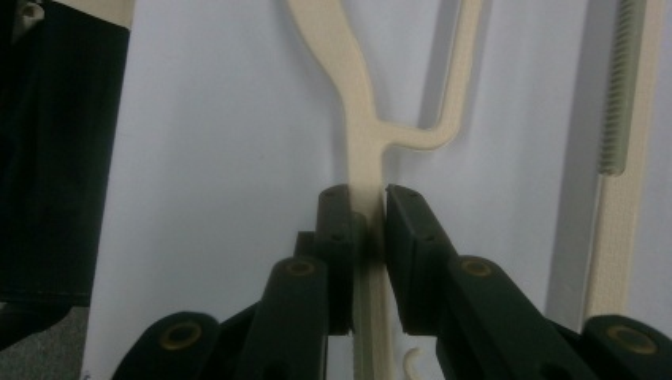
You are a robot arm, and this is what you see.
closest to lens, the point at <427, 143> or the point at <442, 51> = the point at <427, 143>
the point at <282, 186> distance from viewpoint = 12.2cm
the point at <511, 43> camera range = 12.2cm
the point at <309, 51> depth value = 11.1cm
